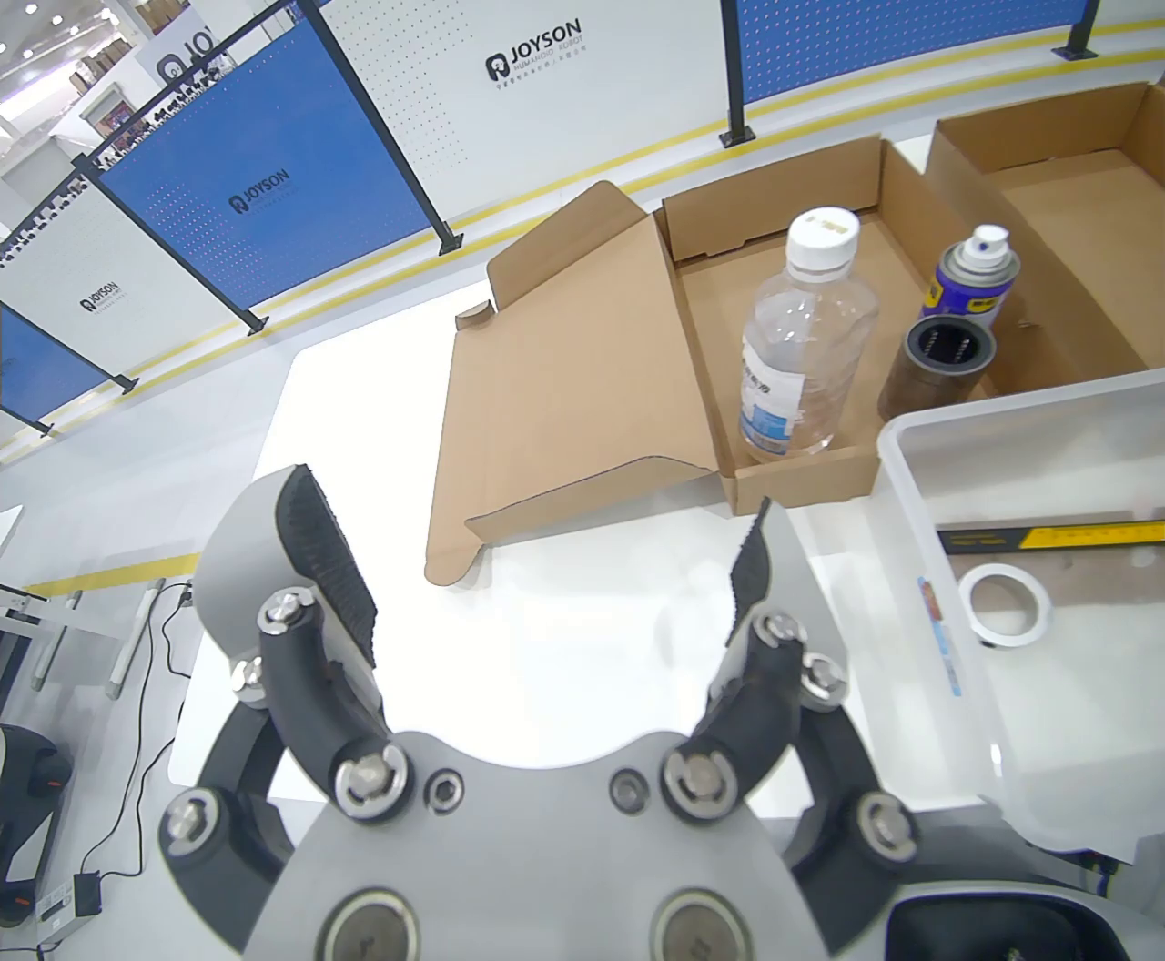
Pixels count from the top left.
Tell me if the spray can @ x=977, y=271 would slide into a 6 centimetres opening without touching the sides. Yes
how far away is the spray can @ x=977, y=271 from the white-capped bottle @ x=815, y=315 Approximately 135 millimetres
